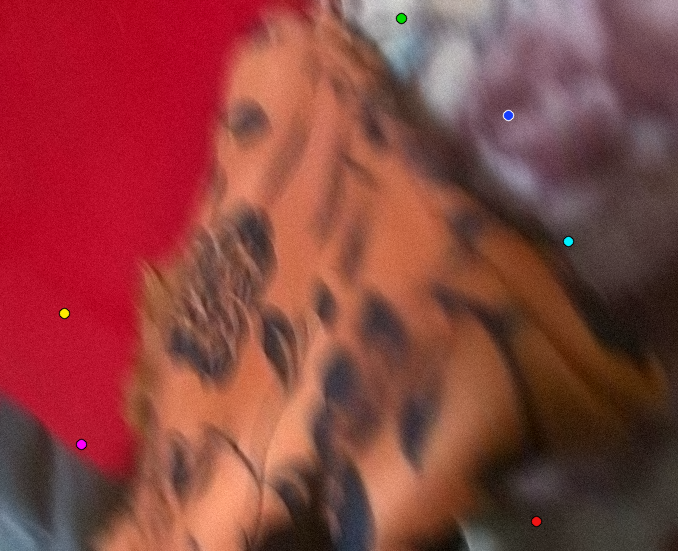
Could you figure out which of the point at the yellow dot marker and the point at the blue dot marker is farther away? point at the yellow dot marker
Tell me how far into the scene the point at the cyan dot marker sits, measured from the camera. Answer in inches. 5.2
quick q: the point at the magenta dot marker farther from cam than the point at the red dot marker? yes
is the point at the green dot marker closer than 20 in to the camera yes
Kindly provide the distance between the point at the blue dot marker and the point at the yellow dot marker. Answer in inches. 20.6
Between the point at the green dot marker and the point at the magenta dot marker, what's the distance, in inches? 24.5
